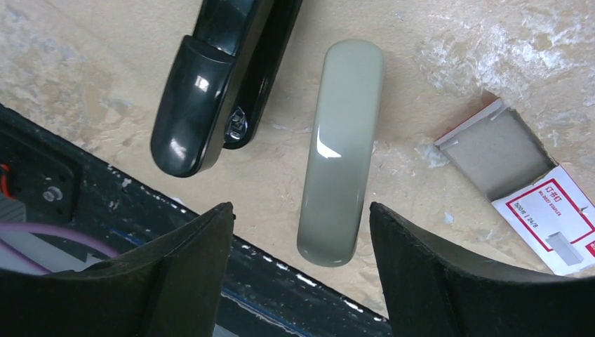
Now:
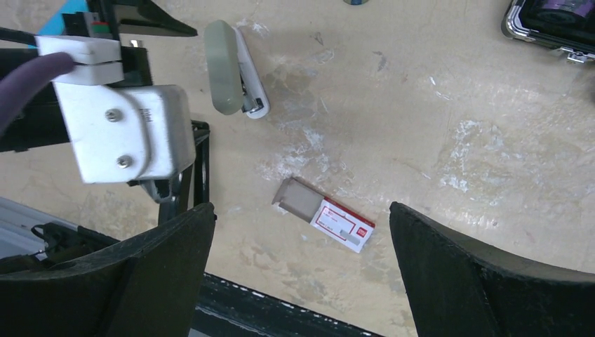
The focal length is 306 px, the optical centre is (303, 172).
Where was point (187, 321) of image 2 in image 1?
on the gripper
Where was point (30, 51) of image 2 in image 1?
out of view
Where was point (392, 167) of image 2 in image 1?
out of view
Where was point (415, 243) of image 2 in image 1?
on the gripper
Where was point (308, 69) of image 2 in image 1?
out of view
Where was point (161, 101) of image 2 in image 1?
moved
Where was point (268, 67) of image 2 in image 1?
out of view
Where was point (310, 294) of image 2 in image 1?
hidden
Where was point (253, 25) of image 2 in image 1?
out of view
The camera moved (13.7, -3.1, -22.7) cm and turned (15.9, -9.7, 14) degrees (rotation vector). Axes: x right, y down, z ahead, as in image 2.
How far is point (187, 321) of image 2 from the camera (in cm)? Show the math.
In image 1: it moves with the camera, so can't triangulate
Depth ≈ 11.5 cm
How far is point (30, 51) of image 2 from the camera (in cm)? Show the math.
In image 1: out of view, so can't triangulate
Depth ≈ 16.5 cm
